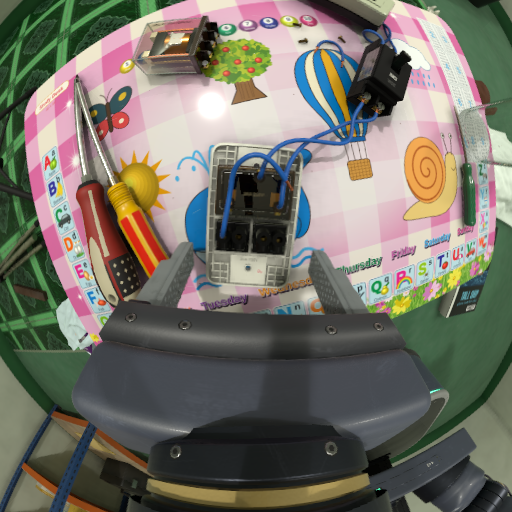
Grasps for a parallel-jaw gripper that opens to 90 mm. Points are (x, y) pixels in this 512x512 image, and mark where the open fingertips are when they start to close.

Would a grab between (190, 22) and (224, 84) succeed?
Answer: No

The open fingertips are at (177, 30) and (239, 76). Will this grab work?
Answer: No

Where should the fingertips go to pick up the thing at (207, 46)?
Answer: [[188, 50], [227, 50]]

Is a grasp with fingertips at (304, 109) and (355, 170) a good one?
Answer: Yes

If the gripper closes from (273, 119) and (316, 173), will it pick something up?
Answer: Yes

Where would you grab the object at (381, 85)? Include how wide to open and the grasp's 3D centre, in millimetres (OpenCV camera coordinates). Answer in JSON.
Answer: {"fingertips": [[306, 122], [344, 163]], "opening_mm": 44, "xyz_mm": [56, -90, 152]}

